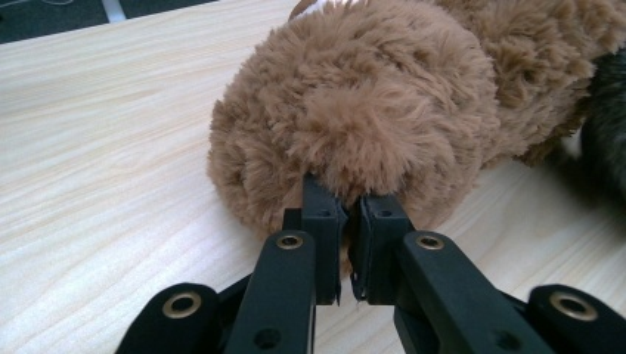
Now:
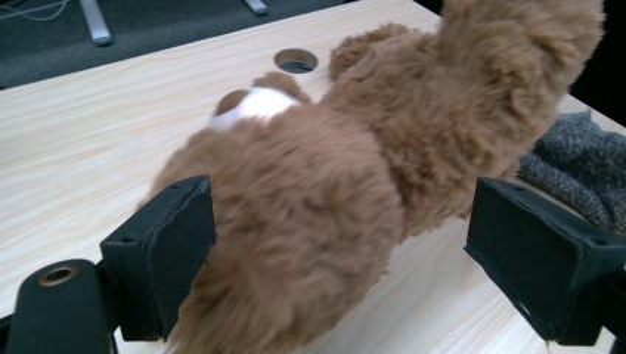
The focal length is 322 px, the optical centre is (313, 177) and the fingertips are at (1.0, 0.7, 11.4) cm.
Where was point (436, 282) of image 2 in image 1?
[510, 228]
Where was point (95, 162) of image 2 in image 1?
[144, 104]
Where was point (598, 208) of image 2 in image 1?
out of view
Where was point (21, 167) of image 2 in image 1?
[66, 107]
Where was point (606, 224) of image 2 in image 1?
out of view
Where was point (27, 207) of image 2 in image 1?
[77, 143]
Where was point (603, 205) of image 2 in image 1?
out of view
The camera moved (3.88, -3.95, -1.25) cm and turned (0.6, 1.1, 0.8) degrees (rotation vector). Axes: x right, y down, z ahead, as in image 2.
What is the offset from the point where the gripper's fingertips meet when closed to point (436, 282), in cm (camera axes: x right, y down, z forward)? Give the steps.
Same point in image 1: (510, 228)
Lens distortion: small
Without the rotation = (510, 228) rotated by (-0.6, -1.1, -0.8) degrees = (503, 228)
Shift in x = 503 - 436 = 67 px
Pixels from centre = 503 - 313 = 190 px
Depth = (focal length * move right - pixels from centre * move ahead) / shift = (322 * 3.88 - 190 * (-1.25)) / 67 = (1249.36 - (-237.5)) / 67 = 1486.86 / 67 = 22.2 cm
Right of the camera = (x - centre x) * depth / focal length = (436 - 313) * 22.2 / 322 = 8.5 cm
Down from the camera = (y - centre y) * depth / focal length = (282 - 177) * 22.2 / 322 = 7.2 cm
Offset = (right, down, depth) - fingertips = (8.5, 7.2, 22.2) - (1.0, 0.7, 11.4) = (7.5, 6.5, 10.8) cm
Would closing now pinch that exact spot? no
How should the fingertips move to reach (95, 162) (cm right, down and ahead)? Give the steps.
Same point in image 1: (144, 104)
Lens distortion: small
Without the rotation = (144, 104) rotated by (-0.6, -1.1, -0.8) degrees = (135, 109)
Shift in y = 109 - 162 = -53 px
Pixels from centre = 109 - 177 = -68 px
Depth = (focal length * move down - pixels from centre * move ahead) / shift = (322 * (-3.95) - (-68) * (-1.25)) / (-53) = (-1271.9 - 85) / (-53) = -1356.9 / (-53) = 25.6 cm
Right of the camera ≈ -17.5 cm
Down from the camera ≈ -1.2 cm
Offset = (right, down, depth) - fingertips = (-17.5, -1.2, 25.6) - (1.0, 0.7, 11.4) = (-18.5, -1.9, 14.2) cm
Would closing now pinch that exact spot? no
